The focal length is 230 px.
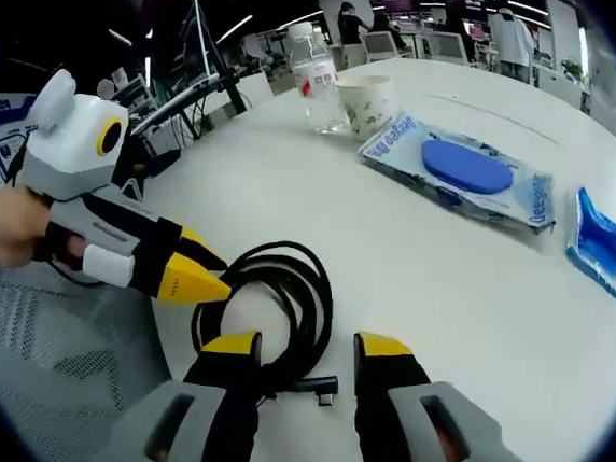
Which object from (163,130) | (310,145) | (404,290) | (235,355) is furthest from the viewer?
(163,130)

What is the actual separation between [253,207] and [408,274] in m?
0.17

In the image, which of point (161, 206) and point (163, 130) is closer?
point (161, 206)

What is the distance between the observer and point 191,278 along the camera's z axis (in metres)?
0.12

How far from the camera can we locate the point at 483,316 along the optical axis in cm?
10.6

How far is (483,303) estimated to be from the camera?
0.363ft

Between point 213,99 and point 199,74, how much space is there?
4.851ft

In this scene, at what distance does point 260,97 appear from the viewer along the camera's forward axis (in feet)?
5.98

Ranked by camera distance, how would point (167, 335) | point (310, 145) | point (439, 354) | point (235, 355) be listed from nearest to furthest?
point (235, 355), point (439, 354), point (167, 335), point (310, 145)

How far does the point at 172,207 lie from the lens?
1.029 ft

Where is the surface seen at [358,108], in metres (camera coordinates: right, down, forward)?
(0.059, -0.145, 0.236)

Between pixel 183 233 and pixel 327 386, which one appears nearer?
pixel 327 386

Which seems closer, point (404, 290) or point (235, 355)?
point (235, 355)

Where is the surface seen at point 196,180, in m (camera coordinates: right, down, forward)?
(-0.192, -0.088, 0.351)

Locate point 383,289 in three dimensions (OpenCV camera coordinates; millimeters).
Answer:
(51, 39, 143)

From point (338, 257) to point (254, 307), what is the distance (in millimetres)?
73

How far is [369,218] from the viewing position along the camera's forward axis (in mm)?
188

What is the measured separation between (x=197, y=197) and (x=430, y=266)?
1.008ft

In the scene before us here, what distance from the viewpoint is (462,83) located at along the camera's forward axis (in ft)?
1.32

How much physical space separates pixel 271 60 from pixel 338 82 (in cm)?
578.2

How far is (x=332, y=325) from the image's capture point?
0.14 metres

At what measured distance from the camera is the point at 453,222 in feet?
0.52

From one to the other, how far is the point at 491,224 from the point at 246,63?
610.1cm
